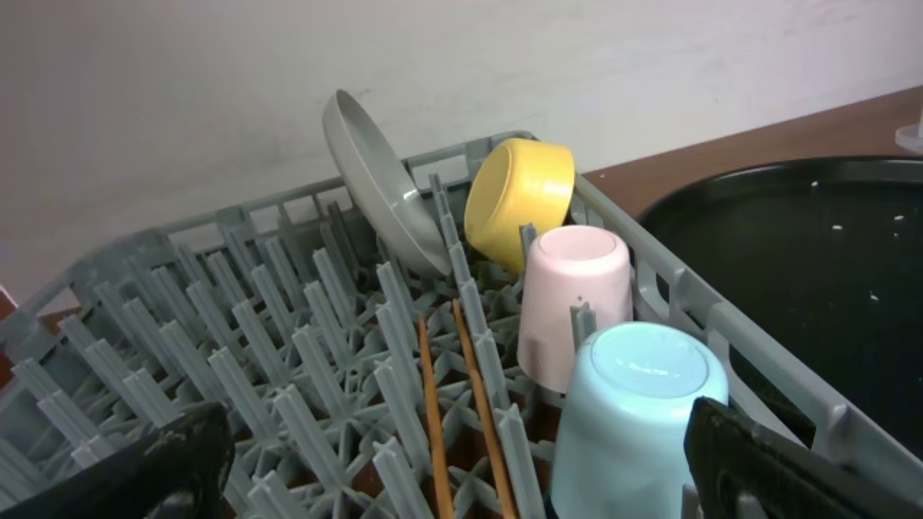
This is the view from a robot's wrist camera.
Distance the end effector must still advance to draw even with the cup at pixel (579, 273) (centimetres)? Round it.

15 centimetres

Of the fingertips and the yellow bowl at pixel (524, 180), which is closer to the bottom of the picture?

The fingertips

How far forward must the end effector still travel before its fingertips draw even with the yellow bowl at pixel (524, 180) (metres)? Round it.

0.27 metres

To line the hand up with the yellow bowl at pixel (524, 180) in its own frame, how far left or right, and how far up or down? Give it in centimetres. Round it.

Right 5 centimetres and down 3 centimetres

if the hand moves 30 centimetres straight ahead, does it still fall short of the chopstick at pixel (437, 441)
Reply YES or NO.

NO

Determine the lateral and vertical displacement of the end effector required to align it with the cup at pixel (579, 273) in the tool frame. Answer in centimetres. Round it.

Right 6 centimetres and down 5 centimetres

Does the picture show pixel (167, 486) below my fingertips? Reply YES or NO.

YES

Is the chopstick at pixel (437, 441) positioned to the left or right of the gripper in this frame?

Left

